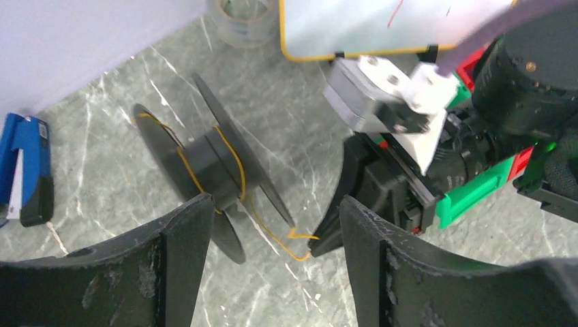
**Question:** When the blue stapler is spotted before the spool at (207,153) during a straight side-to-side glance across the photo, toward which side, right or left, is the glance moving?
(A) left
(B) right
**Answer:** (B)

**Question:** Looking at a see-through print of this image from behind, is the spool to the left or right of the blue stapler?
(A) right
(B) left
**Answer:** (B)

